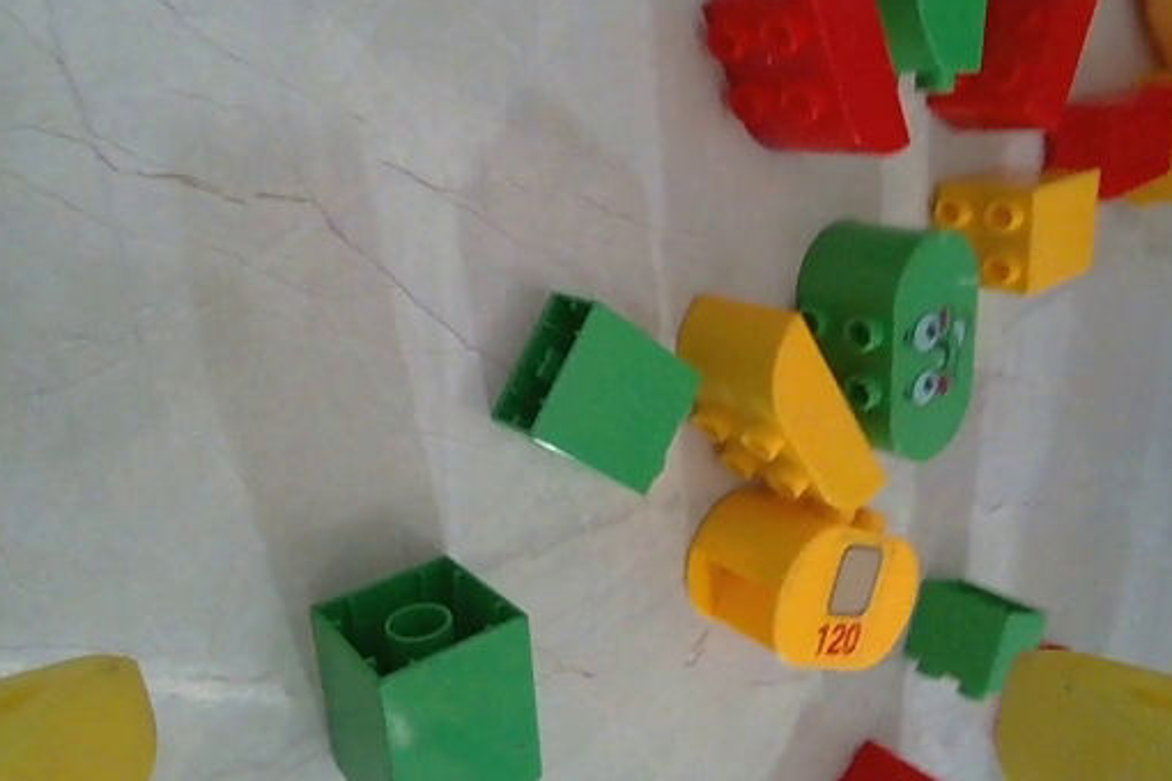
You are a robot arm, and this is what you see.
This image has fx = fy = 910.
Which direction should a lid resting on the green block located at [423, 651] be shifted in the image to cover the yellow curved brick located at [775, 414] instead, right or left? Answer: right
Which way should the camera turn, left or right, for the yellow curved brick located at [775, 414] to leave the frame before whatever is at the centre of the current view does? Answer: left
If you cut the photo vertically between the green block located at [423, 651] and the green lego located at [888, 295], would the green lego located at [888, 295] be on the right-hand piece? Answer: yes
